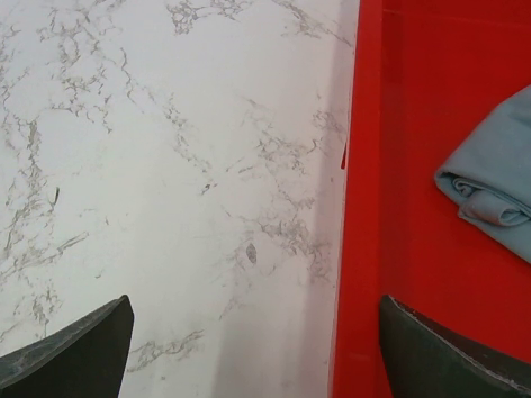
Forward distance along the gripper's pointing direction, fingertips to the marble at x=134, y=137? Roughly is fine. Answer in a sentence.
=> Measured along the approach axis, the fingertips are short of the marble at x=134, y=137 by 17 cm.
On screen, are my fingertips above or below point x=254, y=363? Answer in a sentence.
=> In the picture, the fingertips are above point x=254, y=363.
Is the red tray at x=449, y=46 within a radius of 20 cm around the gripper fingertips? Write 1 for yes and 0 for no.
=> 0
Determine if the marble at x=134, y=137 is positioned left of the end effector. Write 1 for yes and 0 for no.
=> 1
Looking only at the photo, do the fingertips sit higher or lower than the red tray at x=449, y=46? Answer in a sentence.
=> The fingertips are lower in the photo.
